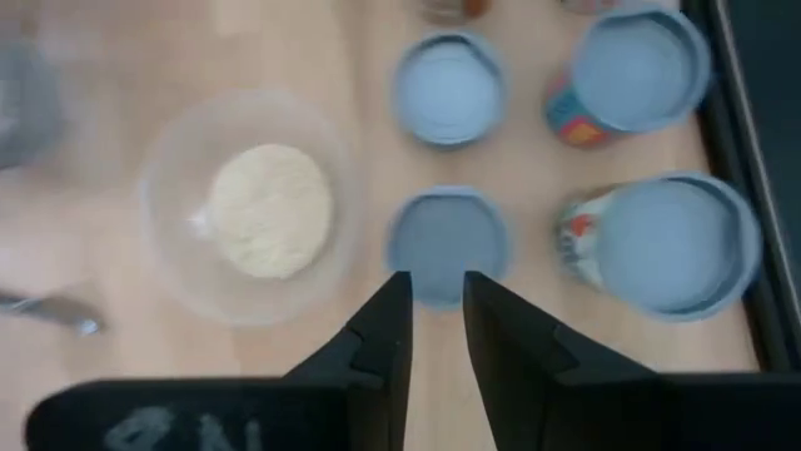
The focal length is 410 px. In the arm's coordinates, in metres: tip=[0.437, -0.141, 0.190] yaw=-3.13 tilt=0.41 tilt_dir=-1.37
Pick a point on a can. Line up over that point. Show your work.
Can: at (446, 244)
Going straight down, the gripper lands at: (437, 271)
Error right in the image ≈ 0.004 m
Error up in the image ≈ 0.014 m
Image right, in the arm's axes = (cos(yaw), sin(yaw)) = (cos(-3.13), sin(-3.13)) = (-1.000, -0.012)
Image up, in the arm's axes = (-sin(yaw), cos(yaw)) = (0.012, -1.000)
Move = error right * image right + error up * image up = 0.004 * (-1.000, -0.012) + 0.014 * (0.012, -1.000) = (-0.004, -0.014) m
Goal = tip + move = (0.437, -0.141) + (-0.004, -0.014) = (0.433, -0.155) m
Length of the move = sqrt((-0.004)^2 + (-0.014)^2) = 0.015 m
Already lined up (within 0.02 m)? 0.015 < 0.02, so yes
